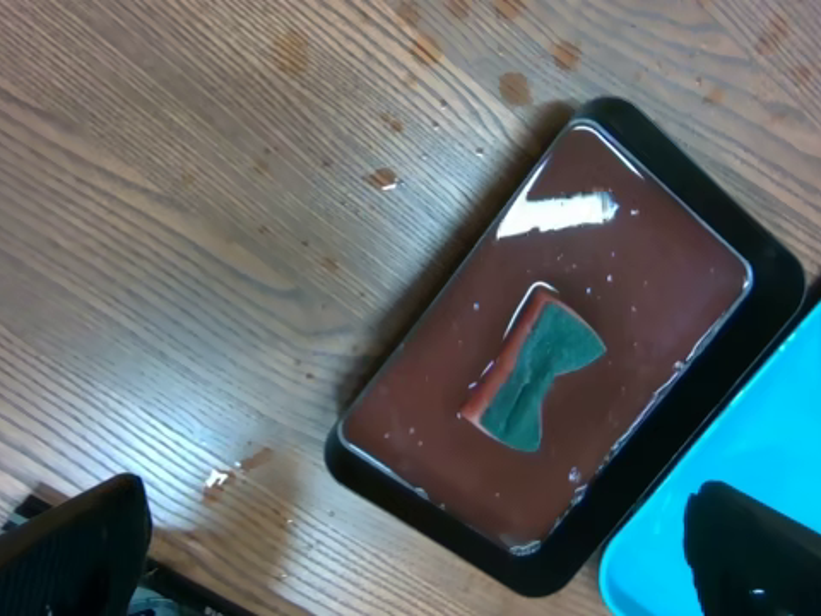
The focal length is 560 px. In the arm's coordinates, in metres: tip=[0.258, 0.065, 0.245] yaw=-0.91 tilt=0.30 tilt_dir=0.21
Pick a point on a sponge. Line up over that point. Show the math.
Sponge: pixel (551, 343)
Where the gripper would land: (360, 289)
Gap right in the image ≈ 0.123 m
Gap up in the image ≈ -0.035 m
Image right, in the arm's axes = (cos(yaw), sin(yaw)) = (cos(-0.91), sin(-0.91)) = (0.614, -0.790)
Image up, in the arm's axes = (-sin(yaw), cos(yaw)) = (0.790, 0.614)
Move = gap right × image right + gap up × image up = 0.123 × (0.614, -0.790) + (-0.035) × (0.790, 0.614) = (0.048, -0.119) m
Target = tip + move = (0.258, 0.065) + (0.048, -0.119) = (0.306, -0.054) m
Length of the move = √(0.048² + (-0.119)²) = 0.128 m
Lined up before moving (within 0.02 m)? 0.128 ≥ 0.02, so no
